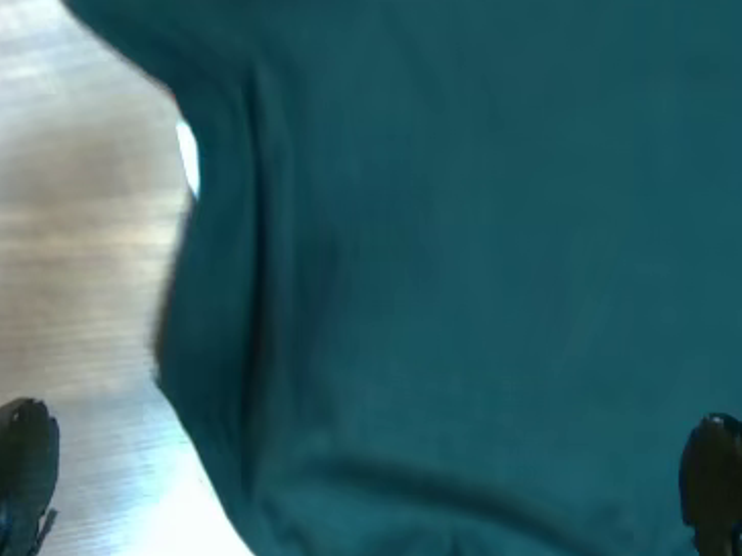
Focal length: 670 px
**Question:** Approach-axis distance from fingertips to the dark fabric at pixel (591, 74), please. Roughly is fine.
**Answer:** That'd be 22cm.

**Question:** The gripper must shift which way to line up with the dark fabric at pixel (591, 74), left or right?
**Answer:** Looks like right.

